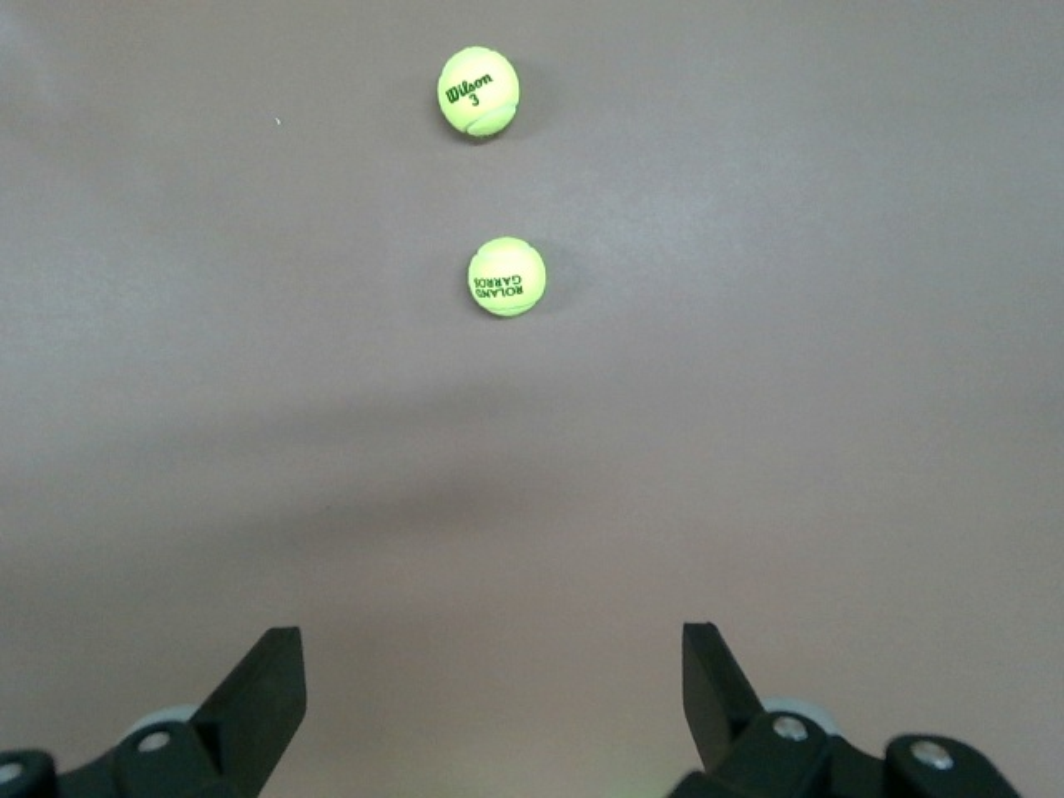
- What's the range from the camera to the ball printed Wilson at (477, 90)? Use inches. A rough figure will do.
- around 20 inches
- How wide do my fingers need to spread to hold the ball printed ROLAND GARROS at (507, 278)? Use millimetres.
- around 67 millimetres
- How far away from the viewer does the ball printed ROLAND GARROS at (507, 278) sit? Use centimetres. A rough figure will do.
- around 54 centimetres
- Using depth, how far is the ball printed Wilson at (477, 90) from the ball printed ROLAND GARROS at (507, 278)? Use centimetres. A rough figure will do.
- around 15 centimetres
